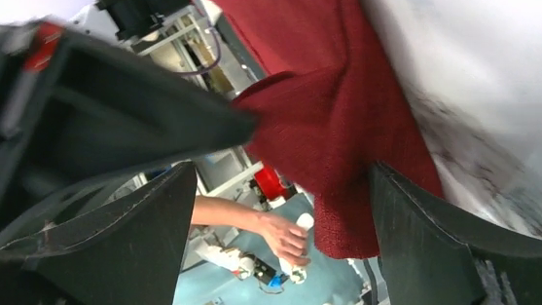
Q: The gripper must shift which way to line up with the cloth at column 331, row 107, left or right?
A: Right.
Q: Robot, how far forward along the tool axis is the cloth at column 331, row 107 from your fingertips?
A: 0.8 in.
